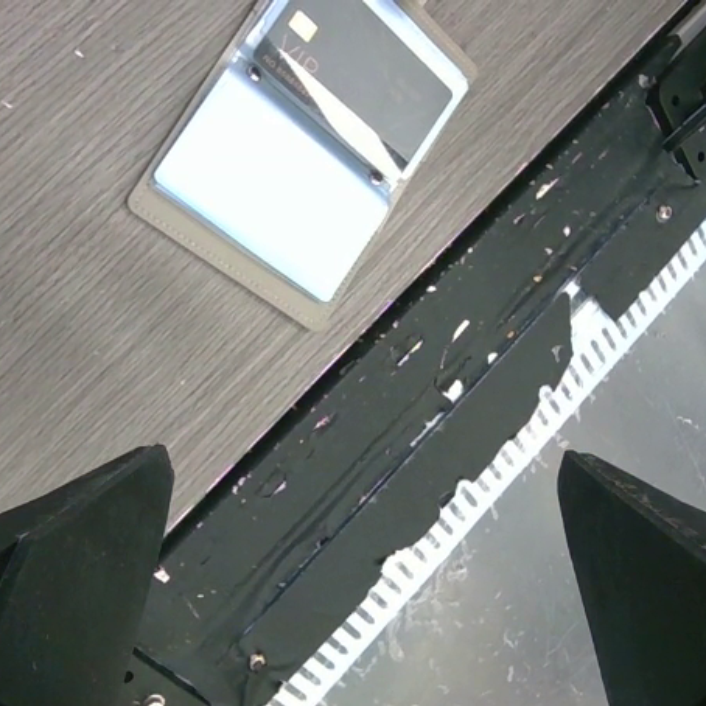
jaw tips to the dark card at (332,34) forward along the gripper's axis (cm) = 22
required lateral move for the dark card at (332,34) = left
